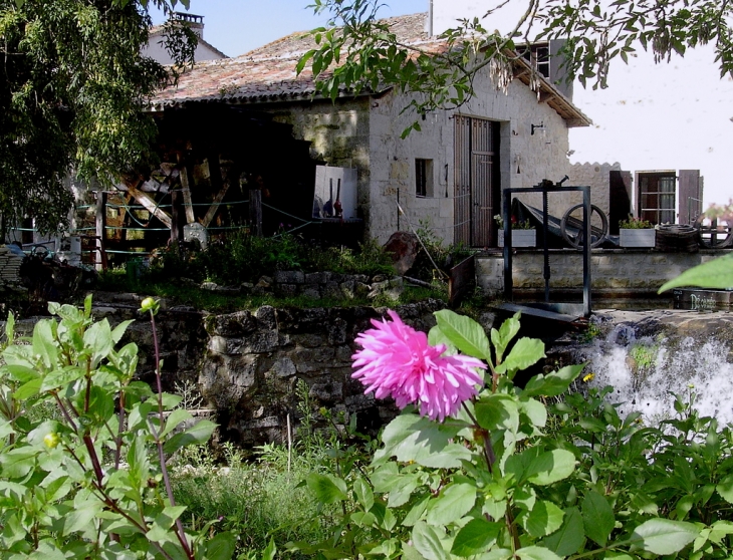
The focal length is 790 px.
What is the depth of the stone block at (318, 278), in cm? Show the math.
Endpoints: (304, 277), (330, 277)
True span ≈ 37.0 cm
Span in pixels = 330 - 304 = 26 px
Distance = focal length * true span / span in pixels = 790 * 37.0 / 26 = 1124.2 cm
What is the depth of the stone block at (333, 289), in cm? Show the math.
Endpoints: (321, 294), (342, 294)
True span ≈ 30.2 cm
Span in pixels = 342 - 321 = 21 px
Distance = focal length * true span / span in pixels = 790 * 30.2 / 21 = 1136.1 cm
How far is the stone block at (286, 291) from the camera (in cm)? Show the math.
Endpoints: (275, 287), (297, 288)
True span ≈ 30.2 cm
Span in pixels = sqrt((297 - 275)^2 + (288 - 287)^2) = 22 px
Distance = focal length * true span / span in pixels = 790 * 30.2 / 22 = 1084.5 cm
